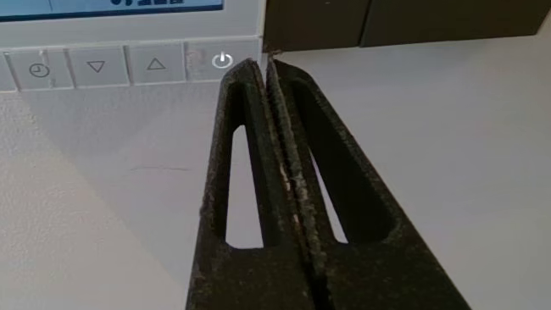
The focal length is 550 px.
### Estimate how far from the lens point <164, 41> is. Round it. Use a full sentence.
Seen from the camera, point <164, 41> lies at a depth of 14 centimetres.

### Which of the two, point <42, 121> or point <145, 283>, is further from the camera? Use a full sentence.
Of point <42, 121> and point <145, 283>, the one sitting further away is point <145, 283>.

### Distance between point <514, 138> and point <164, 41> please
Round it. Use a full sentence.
Between point <514, 138> and point <164, 41>, the distance is 17 centimetres.

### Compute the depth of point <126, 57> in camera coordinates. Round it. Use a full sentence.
The range from the camera to point <126, 57> is 14 centimetres.

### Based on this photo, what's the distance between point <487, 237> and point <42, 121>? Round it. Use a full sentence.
The estimated distance from point <42, 121> to point <487, 237> is 23 centimetres.

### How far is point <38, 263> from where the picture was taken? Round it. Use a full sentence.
Point <38, 263> has a depth from the camera of 26 centimetres.

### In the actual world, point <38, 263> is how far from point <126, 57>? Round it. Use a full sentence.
The segment joining point <38, 263> and point <126, 57> has a length of 16 centimetres.

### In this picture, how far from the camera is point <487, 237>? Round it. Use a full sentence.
Point <487, 237> lies at roughly 31 centimetres from the camera.

